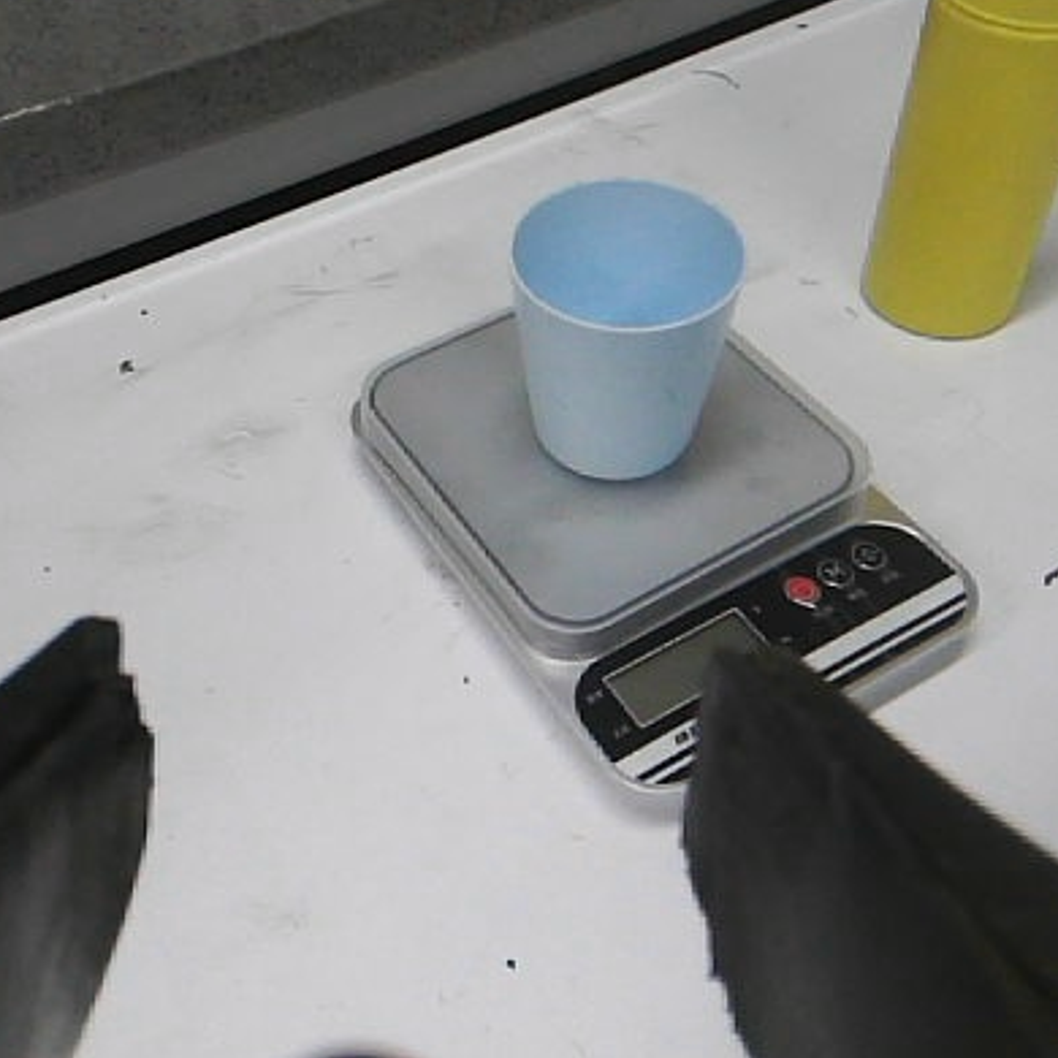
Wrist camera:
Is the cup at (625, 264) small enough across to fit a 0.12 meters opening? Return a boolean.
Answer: True
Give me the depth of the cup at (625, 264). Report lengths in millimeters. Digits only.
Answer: 460
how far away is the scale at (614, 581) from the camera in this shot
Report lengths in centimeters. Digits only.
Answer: 43.4
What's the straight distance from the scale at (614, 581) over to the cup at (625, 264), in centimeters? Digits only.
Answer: 11.0
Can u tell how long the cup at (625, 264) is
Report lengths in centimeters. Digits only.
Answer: 10.1
